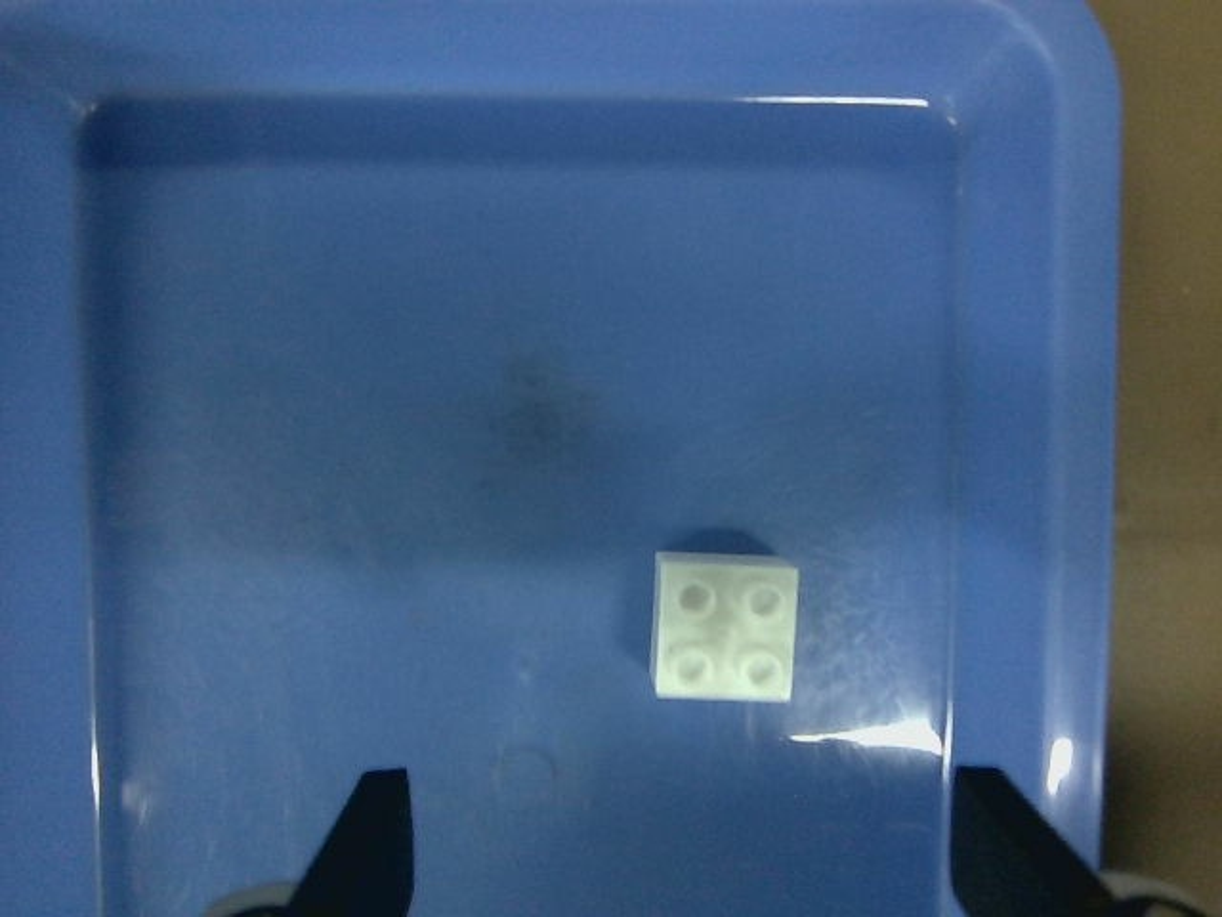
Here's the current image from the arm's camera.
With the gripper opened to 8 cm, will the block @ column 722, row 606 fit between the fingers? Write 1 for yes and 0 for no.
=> 1
